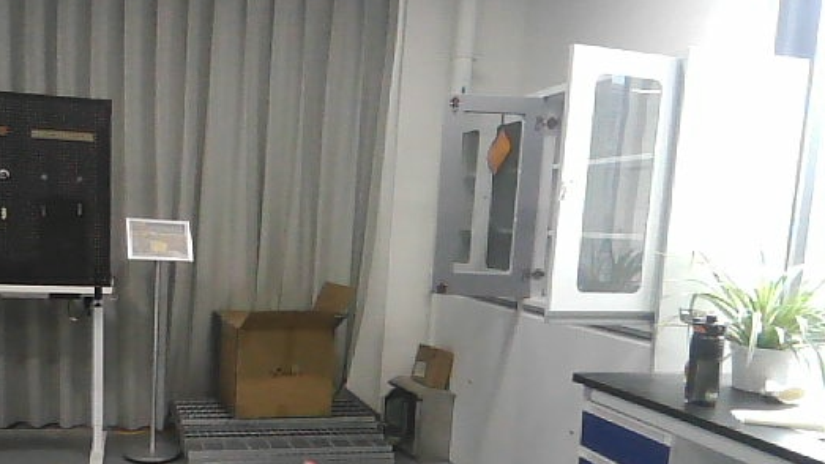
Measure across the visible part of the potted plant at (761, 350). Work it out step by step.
Physical size ≈ 29.9 cm
Endpoints: (761, 280), (761, 392)
Apparent size = 392 - 280 = 112 px
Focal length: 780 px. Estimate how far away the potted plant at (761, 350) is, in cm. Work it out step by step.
Distance from the camera = focal length · physical size / apparent size = 780 · 29.9 / 112 = 208.2 cm
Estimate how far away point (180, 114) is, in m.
3.881
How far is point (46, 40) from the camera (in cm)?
373.4
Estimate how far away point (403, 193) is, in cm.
413.6
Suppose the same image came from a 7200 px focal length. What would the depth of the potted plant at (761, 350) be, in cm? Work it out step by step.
Distance from the camera = focal length · physical size / apparent size = 7200 · 29.9 / 112 = 1922.1 cm
